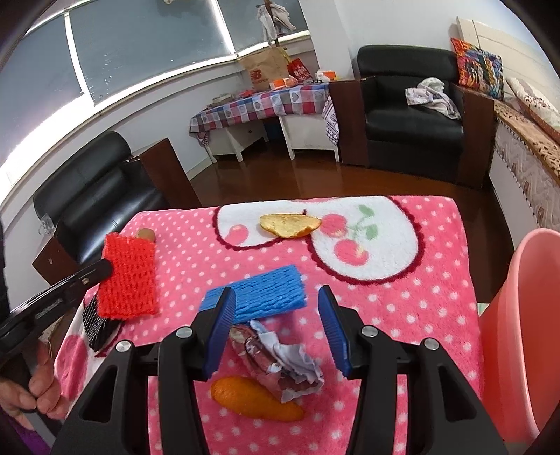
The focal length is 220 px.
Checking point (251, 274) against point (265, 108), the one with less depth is point (251, 274).
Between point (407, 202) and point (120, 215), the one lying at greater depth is point (120, 215).
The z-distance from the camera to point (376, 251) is 0.182 metres.
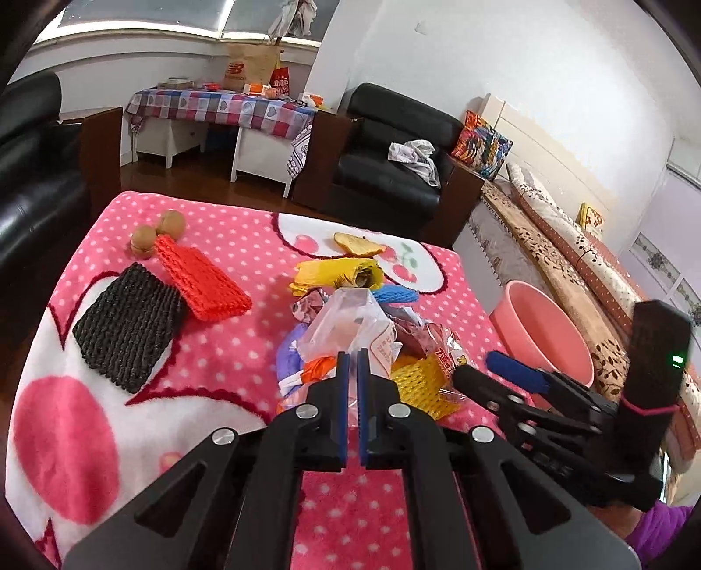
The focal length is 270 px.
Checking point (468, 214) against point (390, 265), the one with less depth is point (390, 265).
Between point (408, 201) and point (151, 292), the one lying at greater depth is point (408, 201).
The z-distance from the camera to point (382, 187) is 1.239 metres.
